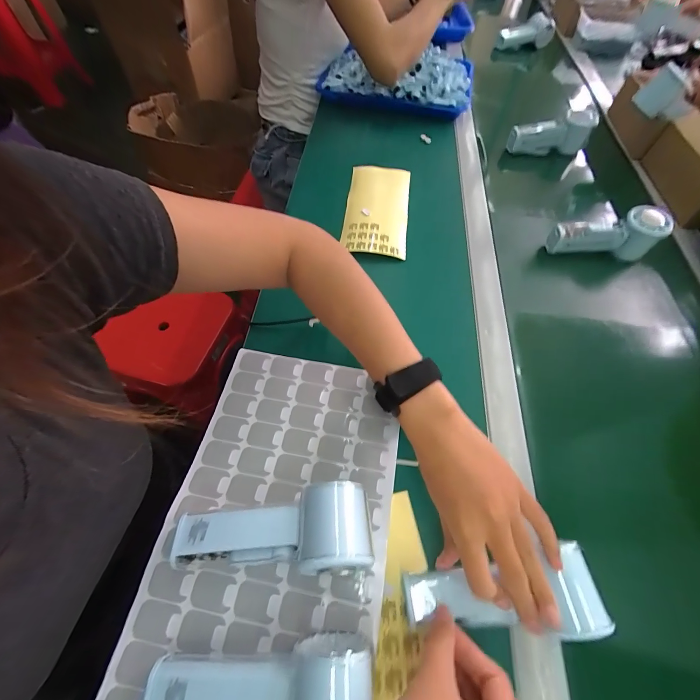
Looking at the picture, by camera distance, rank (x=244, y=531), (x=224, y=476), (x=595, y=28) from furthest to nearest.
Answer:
(x=595, y=28), (x=224, y=476), (x=244, y=531)

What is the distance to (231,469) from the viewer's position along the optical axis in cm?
31.8

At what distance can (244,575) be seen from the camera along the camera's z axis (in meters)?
0.271

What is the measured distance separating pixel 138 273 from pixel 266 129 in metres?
0.740

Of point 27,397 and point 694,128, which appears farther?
point 694,128

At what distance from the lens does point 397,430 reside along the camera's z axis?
0.342 metres

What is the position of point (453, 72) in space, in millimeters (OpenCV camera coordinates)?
(226, -607, 707)

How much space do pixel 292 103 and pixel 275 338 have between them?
2.035 ft

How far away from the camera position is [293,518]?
26.1 cm

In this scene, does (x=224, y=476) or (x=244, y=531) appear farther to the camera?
(x=224, y=476)

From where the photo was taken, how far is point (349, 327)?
306 millimetres

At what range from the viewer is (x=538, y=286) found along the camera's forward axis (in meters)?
0.559

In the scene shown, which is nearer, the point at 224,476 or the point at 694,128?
the point at 224,476

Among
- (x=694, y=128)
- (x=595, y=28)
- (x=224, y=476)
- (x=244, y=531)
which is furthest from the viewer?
(x=595, y=28)

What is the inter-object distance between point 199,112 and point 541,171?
125.3cm

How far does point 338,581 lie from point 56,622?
0.193 m

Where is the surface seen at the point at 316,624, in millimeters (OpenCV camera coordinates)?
(-26, 218, 256)

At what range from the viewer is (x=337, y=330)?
31.4 cm

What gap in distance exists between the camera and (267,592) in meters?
0.266

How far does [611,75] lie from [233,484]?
1.400m

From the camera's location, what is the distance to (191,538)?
254 mm

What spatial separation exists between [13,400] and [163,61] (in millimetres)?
1554

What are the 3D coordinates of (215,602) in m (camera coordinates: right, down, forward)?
(-0.110, 0.206, 0.264)
